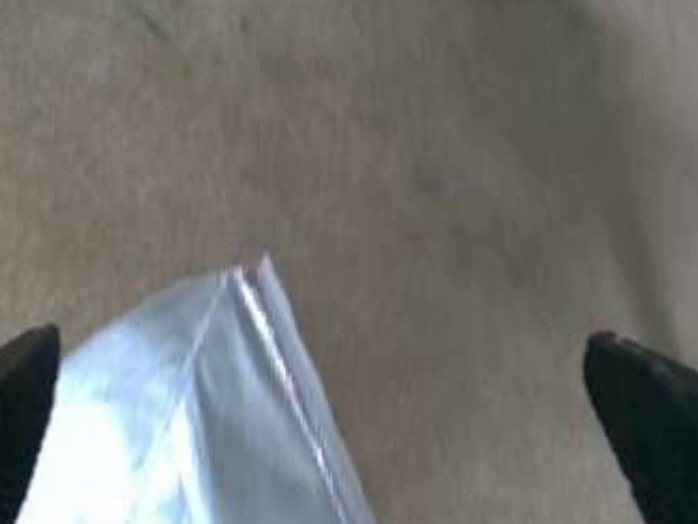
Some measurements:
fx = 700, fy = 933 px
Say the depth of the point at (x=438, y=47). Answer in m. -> 0.818 m
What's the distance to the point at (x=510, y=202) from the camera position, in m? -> 0.761 m
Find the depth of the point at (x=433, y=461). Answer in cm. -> 55.6 cm
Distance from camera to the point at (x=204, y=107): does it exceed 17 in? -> yes
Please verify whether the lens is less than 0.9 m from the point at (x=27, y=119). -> yes
